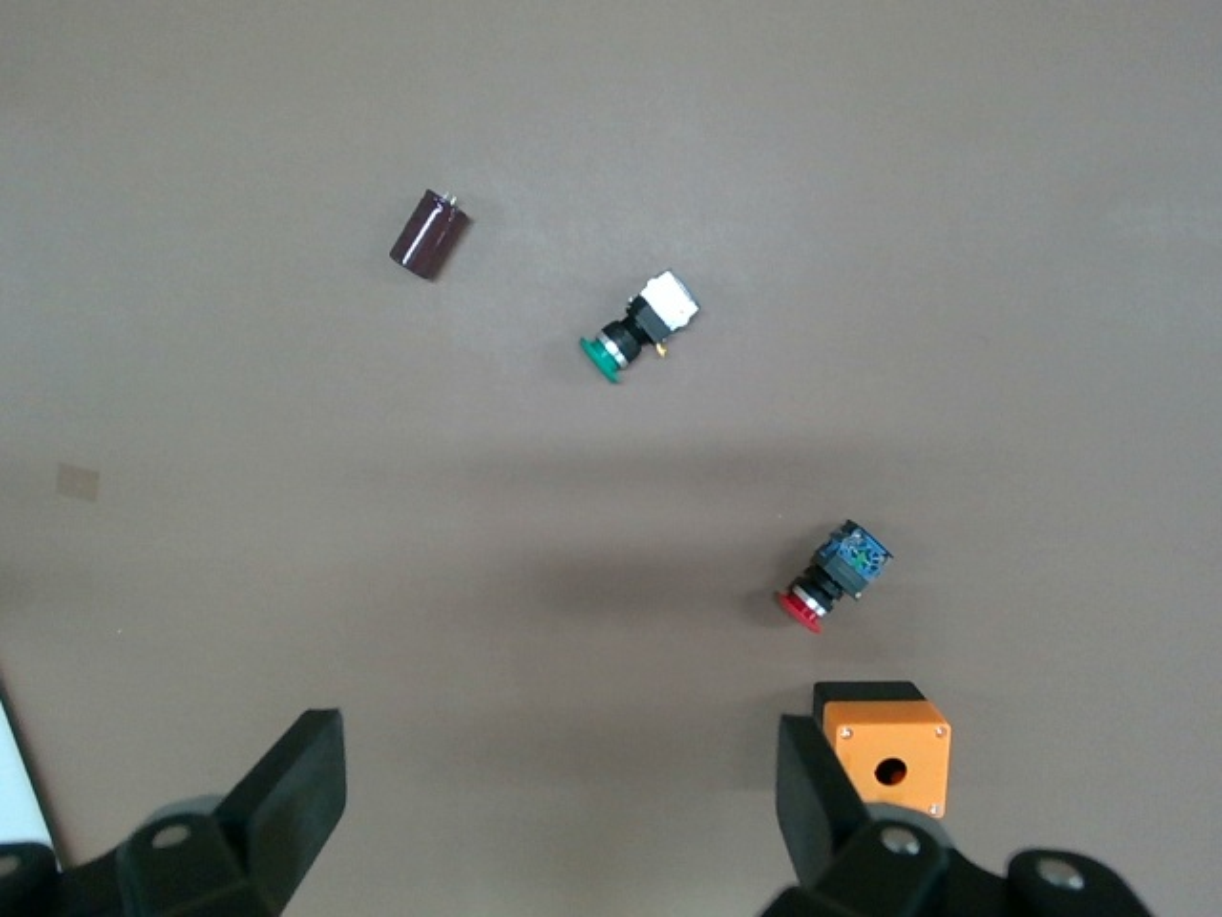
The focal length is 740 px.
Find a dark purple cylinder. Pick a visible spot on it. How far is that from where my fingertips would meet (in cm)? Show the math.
Where the fingertips would meet: at (567, 730), depth: about 16.4 cm
Dark purple cylinder: at (434, 228), depth: about 47.8 cm
Forward = object depth - fingertip depth = 47.8 - 16.4 = 31.4 cm
Right of the fingertips: about -10.7 cm
Down from the fingertips: about -21.1 cm
Distance = sqrt(forward^2 + right^2 + down^2) = sqrt(31.4^2 + (-10.7)^2 + (-21.1)^2) = 39.3 cm
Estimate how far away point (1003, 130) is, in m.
0.486
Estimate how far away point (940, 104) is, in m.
0.484
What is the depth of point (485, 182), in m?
0.495
